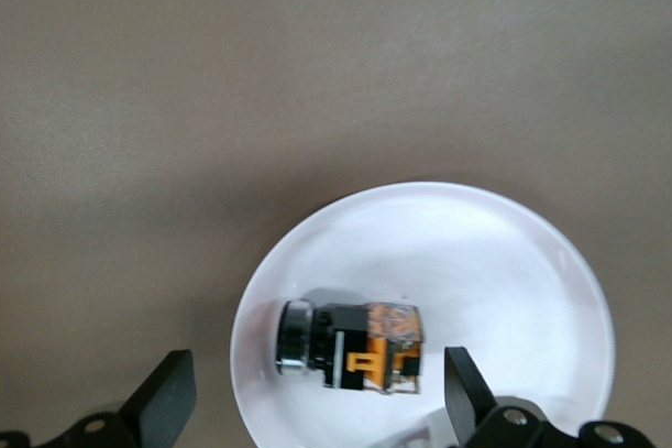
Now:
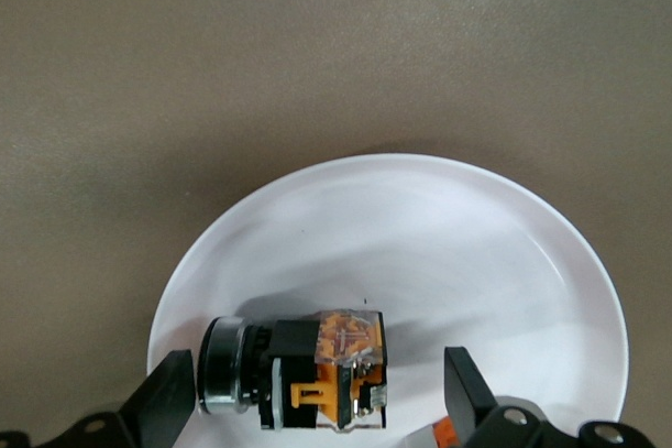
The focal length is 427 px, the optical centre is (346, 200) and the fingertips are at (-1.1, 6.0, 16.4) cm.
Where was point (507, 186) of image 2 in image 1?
[520, 213]
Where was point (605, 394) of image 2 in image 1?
[595, 386]
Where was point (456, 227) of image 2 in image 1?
[479, 242]
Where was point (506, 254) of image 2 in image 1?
[517, 266]
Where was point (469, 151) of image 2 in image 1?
[493, 183]
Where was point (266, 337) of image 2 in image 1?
[328, 317]
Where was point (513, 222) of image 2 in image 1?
[523, 241]
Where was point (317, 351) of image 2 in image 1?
[369, 329]
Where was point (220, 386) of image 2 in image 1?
[293, 352]
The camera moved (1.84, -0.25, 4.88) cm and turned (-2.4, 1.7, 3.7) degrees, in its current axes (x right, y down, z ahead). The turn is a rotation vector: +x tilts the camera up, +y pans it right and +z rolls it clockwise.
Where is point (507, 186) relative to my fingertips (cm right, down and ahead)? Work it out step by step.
Same point in image 1: (520, 213)
Lens distortion: small
Without the rotation = (520, 213) rotated by (2.4, -1.7, -3.7) degrees = (505, 184)
Parallax in x = 505 - 507 = -2 px, too small to triangulate
Depth: about 15.2 cm
Right of the camera = (x - centre x) * depth / focal length = (507 - 346) * 15.2 / 427 = 5.7 cm
Down from the camera = (y - centre y) * depth / focal length = (186 - 200) * 15.2 / 427 = -0.5 cm
Offset = (right, down, depth) - fingertips = (5.7, -0.5, 15.2) - (-1.1, 6.0, 16.4) = (6.8, -6.5, -1.2) cm
Between the fingers? no
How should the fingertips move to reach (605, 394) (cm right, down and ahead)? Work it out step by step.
Same point in image 1: (595, 386)
Lens distortion: small
Without the rotation = (595, 386) rotated by (2.4, -1.7, -3.7) degrees = (585, 347)
Parallax in y = 347 - 394 = -47 px
Pixels from centre = 347 - 200 = 147 px
Depth = (focal length * move down - pixels from centre * move ahead) / parallax = (427 * (-0.25) - 147 * 4.88) / (-47) = (-106.75 - 717.36) / (-47) = -824.11 / (-47) = 17.5 cm
Right of the camera = (x - centre x) * depth / focal length = (605 - 346) * 17.5 / 427 = 10.6 cm
Down from the camera = (y - centre y) * depth / focal length = (394 - 200) * 17.5 / 427 = 8.0 cm
Offset = (right, down, depth) - fingertips = (10.6, 8.0, 17.5) - (-1.1, 6.0, 16.4) = (11.7, 2.0, 1.1) cm
Between the fingers? no
